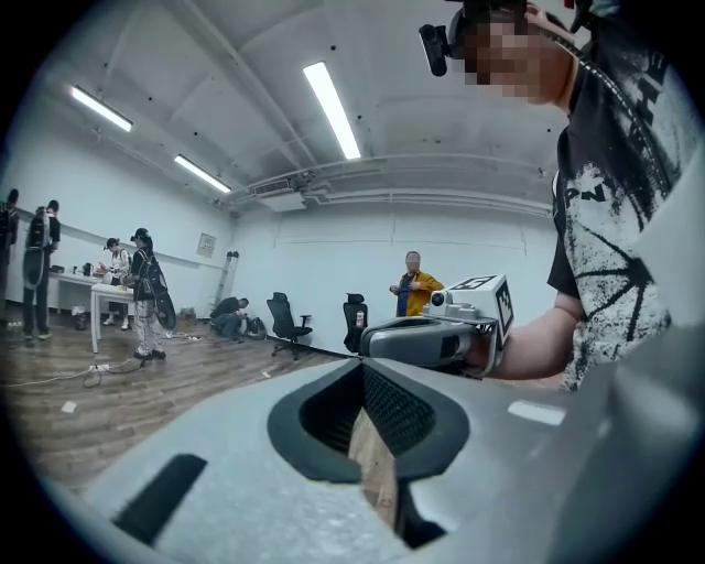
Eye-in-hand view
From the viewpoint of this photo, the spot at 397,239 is 2.84 m away.
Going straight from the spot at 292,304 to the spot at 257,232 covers 2.13 m.
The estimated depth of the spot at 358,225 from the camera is 3.06 m.
